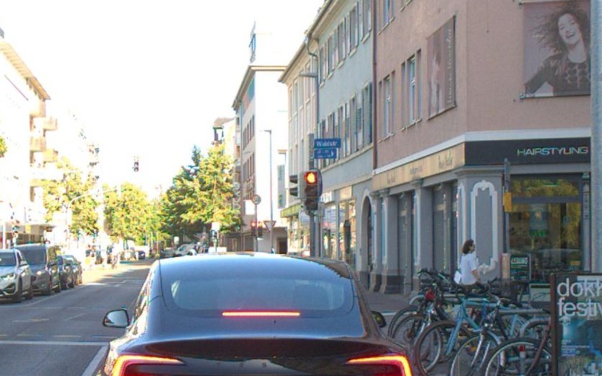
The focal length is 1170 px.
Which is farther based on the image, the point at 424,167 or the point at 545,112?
the point at 424,167

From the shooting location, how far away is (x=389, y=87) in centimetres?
3865

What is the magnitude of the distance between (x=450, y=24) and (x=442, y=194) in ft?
17.3

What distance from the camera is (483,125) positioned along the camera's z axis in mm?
27788

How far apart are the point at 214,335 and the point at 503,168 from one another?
22438mm

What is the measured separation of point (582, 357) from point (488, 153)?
756 inches

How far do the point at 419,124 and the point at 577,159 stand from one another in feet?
22.7

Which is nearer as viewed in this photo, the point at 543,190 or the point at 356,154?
the point at 543,190

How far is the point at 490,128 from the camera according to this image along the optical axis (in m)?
27.8

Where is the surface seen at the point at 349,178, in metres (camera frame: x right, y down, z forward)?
(1.89, -0.35, 46.37)

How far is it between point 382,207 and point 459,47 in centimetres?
1139

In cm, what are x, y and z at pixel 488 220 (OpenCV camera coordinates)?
(436, 72, 2754)

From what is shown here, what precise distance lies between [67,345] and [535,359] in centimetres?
922

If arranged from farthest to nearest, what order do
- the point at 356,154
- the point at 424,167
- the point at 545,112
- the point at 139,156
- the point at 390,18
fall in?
the point at 139,156 → the point at 356,154 → the point at 390,18 → the point at 424,167 → the point at 545,112

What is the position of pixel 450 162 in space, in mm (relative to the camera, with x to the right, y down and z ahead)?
(3686, -610, 29285)

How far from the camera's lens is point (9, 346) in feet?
57.9

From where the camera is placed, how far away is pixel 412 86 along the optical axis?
3483 centimetres

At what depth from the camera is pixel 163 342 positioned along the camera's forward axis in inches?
223

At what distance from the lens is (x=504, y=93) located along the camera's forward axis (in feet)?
90.9

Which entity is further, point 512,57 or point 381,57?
point 381,57

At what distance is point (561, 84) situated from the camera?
89.8 ft

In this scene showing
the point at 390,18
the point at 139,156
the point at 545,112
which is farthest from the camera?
the point at 139,156

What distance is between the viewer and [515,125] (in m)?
27.6
